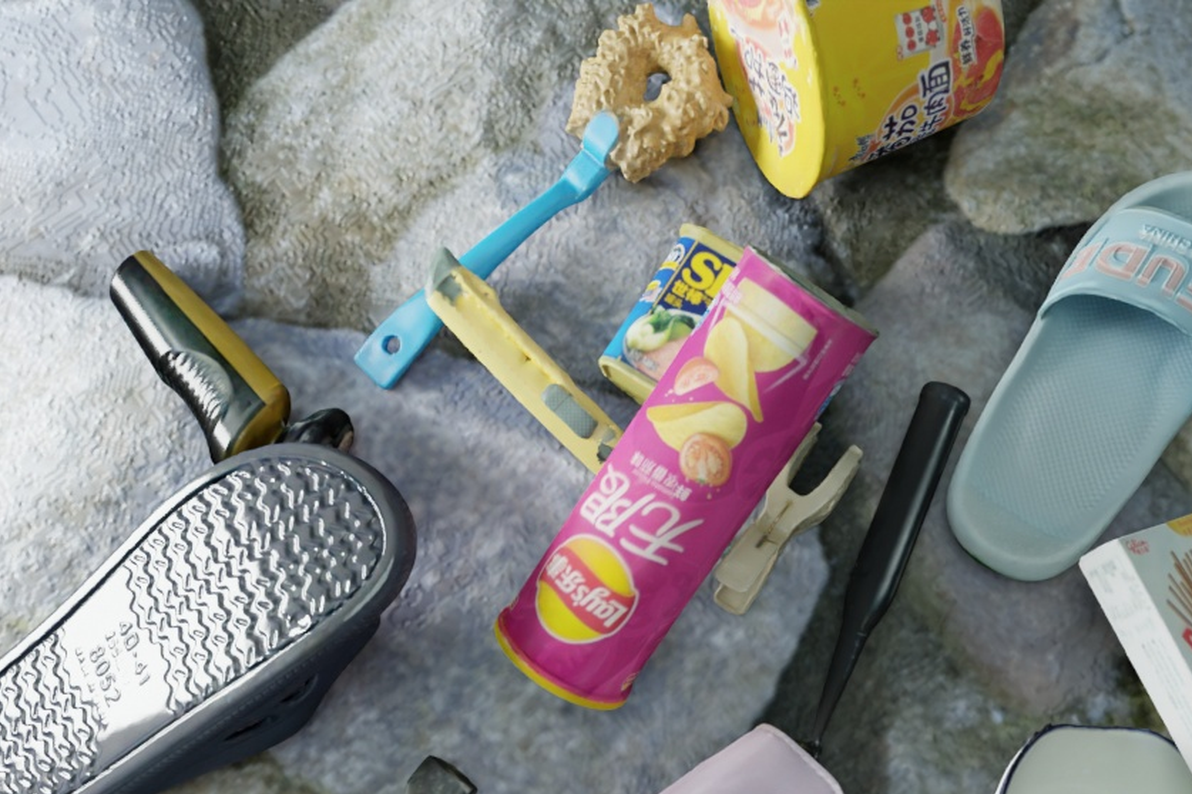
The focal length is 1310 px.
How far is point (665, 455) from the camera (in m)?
0.55
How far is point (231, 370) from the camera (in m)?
0.62
